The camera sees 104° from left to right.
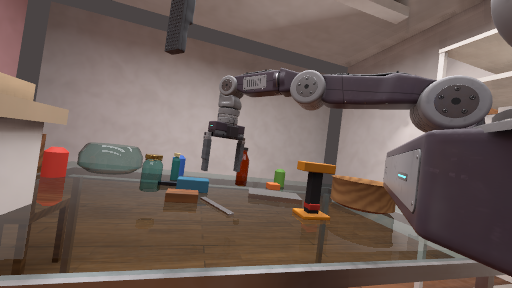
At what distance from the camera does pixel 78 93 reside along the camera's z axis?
4022mm

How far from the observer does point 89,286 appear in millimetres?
307

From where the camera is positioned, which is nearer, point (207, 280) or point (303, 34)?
point (207, 280)

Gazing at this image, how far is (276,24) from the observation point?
3568mm

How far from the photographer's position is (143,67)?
14.222ft

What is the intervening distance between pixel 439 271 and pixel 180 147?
4.596 m

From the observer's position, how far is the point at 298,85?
52.4cm

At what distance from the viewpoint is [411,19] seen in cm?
303.0

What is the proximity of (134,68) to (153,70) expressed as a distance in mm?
364

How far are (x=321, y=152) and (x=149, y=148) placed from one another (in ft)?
14.010

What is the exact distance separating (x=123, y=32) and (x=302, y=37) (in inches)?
144.39

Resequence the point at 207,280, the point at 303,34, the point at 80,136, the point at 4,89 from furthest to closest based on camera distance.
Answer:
the point at 80,136, the point at 303,34, the point at 4,89, the point at 207,280

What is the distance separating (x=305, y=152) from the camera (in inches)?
214.20

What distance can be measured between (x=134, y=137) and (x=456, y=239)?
4.980 m

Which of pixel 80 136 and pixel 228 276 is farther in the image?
pixel 80 136

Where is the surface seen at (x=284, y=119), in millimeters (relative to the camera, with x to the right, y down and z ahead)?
(738, -634, 5258)

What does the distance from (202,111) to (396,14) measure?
3.814 metres

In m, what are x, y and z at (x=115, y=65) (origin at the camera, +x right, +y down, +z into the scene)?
(-2.899, -1.619, 4.191)

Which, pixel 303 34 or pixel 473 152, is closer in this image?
pixel 473 152

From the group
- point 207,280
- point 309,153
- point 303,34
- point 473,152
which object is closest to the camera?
point 473,152

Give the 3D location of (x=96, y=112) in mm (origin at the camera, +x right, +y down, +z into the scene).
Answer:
(-3227, -637, 4110)

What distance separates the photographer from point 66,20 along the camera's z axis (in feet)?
12.965

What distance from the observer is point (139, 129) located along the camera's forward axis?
4331 millimetres
